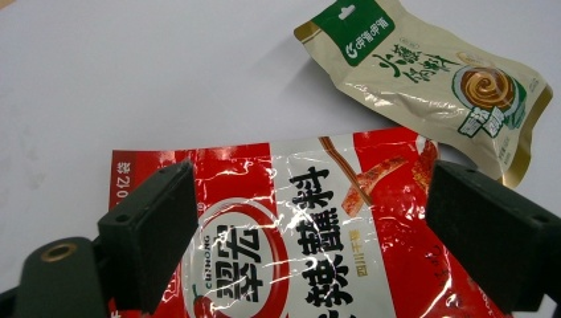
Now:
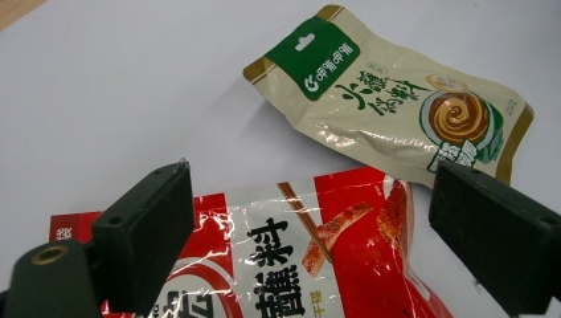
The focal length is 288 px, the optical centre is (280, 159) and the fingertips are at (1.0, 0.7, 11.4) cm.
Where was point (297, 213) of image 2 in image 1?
[337, 163]
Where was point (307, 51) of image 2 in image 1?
[349, 20]
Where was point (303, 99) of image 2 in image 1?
[345, 64]
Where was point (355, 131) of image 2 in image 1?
[392, 94]
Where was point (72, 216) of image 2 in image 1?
[130, 153]
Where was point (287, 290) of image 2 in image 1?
[327, 229]
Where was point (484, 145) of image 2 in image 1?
[510, 113]
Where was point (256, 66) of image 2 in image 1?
[304, 29]
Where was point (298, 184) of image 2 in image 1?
[337, 139]
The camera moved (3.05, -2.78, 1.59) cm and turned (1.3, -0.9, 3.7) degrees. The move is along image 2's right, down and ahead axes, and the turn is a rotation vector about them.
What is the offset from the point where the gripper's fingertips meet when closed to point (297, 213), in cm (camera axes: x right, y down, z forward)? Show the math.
Same point in image 1: (337, 163)
Lens distortion: small
Corrected for the turn = (337, 163) rotated by (-1.3, 0.9, -3.7) degrees = (342, 166)
Shift in y = 166 - 213 = -47 px
Pixels from centre = 166 - 159 = 7 px
Depth = (focal length · move down - pixels from centre · move ahead) / shift = (288 · (-2.78) - 7 · 1.59) / (-47) = (-800.64 - 11.13) / (-47) = -811.77 / (-47) = 17.3 cm
Right of the camera = (x - centre x) · depth / focal length = (297 - 280) · 17.3 / 288 = 1.0 cm
Down from the camera = (y - centre y) · depth / focal length = (213 - 159) · 17.3 / 288 = 3.2 cm
Offset = (right, down, depth) - fingertips = (1.0, 3.2, 17.3) - (1.0, 0.7, 11.4) = (0.0, 2.5, 5.9) cm
Between the fingers? no
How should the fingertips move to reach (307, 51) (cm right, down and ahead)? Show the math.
Same point in image 1: (349, 20)
Lens distortion: small
Corrected for the turn = (349, 20) rotated by (-1.3, 0.9, -3.7) degrees = (344, 23)
Shift in x = 344 - 307 = 37 px
Pixels from centre = 344 - 280 = 64 px
Depth = (focal length · move right - pixels from centre · move ahead) / shift = (288 · 3.05 - 64 · 1.59) / 37 = (878.4 - 101.76) / 37 = 776.64 / 37 = 21.0 cm
Right of the camera = (x - centre x) · depth / focal length = (307 - 280) · 21.0 / 288 = 2.0 cm
Down from the camera = (y - centre y) · depth / focal length = (51 - 159) · 21.0 / 288 = -7.9 cm
Offset = (right, down, depth) - fingertips = (2.0, -7.9, 21.0) - (1.0, 0.7, 11.4) = (1.0, -8.6, 9.6) cm
Between the fingers? no
